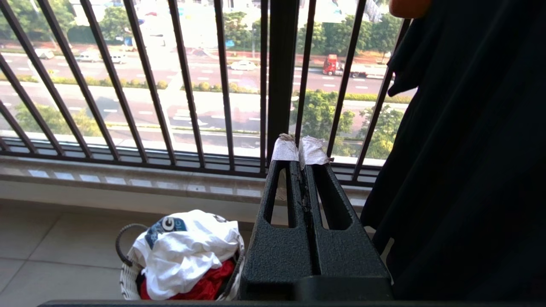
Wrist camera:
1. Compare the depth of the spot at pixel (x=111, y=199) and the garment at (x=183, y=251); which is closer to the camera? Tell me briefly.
It looks like the garment at (x=183, y=251) is nearer.
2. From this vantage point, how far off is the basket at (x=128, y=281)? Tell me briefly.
Close to 0.881 m.
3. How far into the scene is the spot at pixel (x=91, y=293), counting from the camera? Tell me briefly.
It's 1.145 m away.
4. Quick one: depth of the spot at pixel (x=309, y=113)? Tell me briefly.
About 1.019 m from the camera.
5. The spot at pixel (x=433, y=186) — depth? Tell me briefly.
Depth: 0.499 m.
